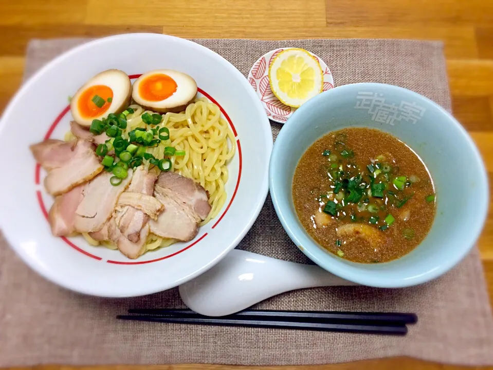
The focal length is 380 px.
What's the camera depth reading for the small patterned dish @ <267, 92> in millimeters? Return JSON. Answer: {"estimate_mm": 347}
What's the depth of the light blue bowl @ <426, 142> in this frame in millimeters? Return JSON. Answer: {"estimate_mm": 273}
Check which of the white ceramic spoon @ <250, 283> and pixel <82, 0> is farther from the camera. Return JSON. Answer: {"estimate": "pixel <82, 0>"}
